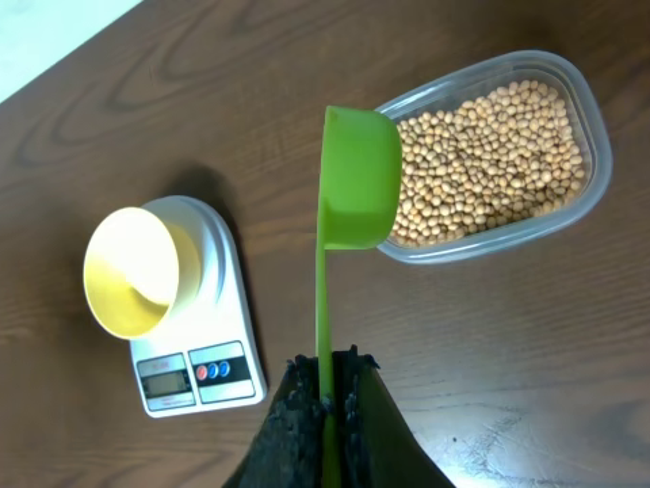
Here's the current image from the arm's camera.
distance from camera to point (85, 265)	16.4 in
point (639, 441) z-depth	11.9 in
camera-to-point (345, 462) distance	2.5 in
